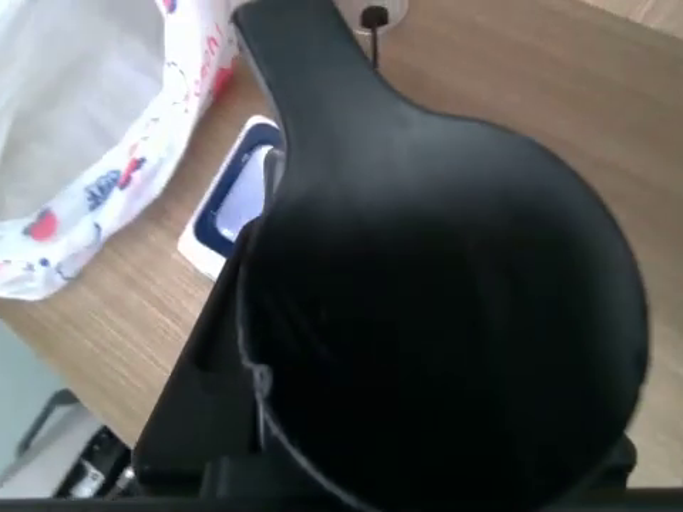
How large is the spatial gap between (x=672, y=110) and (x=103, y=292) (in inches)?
17.70

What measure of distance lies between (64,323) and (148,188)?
0.405 ft

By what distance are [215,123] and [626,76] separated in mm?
328

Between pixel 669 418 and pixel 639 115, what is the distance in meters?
0.215

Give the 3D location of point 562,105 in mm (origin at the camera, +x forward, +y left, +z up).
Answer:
(367, -169, 116)

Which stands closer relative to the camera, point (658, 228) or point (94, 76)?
point (658, 228)

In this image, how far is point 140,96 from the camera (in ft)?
1.283

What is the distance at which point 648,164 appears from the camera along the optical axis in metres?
0.346

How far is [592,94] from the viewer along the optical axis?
368 millimetres

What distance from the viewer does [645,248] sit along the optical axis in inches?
12.90

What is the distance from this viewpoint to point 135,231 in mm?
357

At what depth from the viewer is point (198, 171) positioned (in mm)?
372

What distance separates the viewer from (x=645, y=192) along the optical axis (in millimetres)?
340

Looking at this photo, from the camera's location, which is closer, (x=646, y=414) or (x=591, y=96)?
(x=646, y=414)

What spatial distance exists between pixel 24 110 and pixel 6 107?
0.047 feet

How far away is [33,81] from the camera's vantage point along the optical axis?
395mm

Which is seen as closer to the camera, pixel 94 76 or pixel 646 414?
pixel 646 414

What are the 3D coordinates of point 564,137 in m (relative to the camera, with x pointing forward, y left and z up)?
(0.358, -0.166, 0.089)

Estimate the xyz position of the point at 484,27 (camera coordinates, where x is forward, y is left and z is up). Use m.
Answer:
(0.396, -0.119, 0.192)

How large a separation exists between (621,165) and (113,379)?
1.307 ft

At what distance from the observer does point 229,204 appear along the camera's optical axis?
29.1 cm
